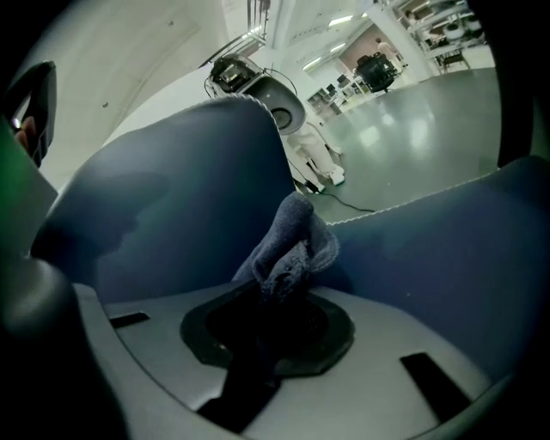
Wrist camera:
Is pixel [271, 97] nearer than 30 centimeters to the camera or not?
no
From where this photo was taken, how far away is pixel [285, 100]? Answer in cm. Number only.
67
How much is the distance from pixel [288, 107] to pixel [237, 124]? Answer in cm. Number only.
79
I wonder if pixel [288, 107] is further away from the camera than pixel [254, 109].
yes
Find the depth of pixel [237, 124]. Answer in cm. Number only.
15
